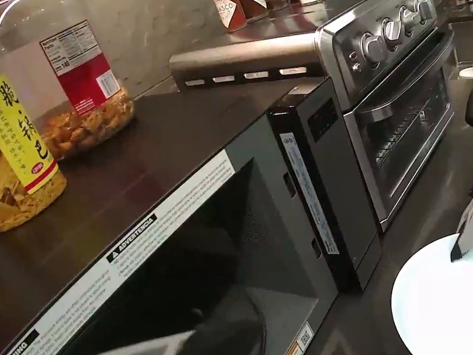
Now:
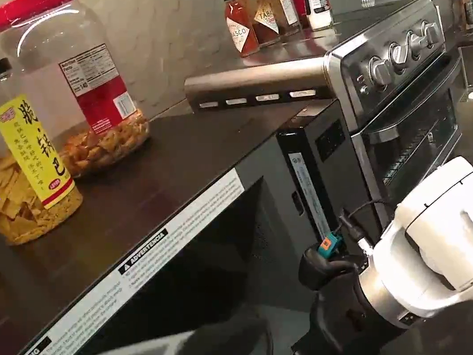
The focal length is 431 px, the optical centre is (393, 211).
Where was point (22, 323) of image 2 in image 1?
[9, 313]
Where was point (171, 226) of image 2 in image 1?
[159, 210]
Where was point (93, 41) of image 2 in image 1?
[74, 18]
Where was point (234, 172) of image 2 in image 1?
[224, 154]
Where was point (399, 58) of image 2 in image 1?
[392, 34]
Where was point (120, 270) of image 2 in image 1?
[108, 258]
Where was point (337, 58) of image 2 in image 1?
[328, 34]
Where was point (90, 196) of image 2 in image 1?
[74, 179]
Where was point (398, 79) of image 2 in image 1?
[391, 56]
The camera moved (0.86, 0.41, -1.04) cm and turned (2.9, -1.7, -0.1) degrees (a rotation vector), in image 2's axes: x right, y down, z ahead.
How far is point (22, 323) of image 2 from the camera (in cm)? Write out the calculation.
Match in image 1: (9, 313)
Lens distortion: too large to triangulate
Depth by eye: about 27.9 cm
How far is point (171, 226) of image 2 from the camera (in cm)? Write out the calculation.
Match in image 1: (159, 210)
Lens distortion: too large to triangulate
Depth by eye: about 36.4 cm
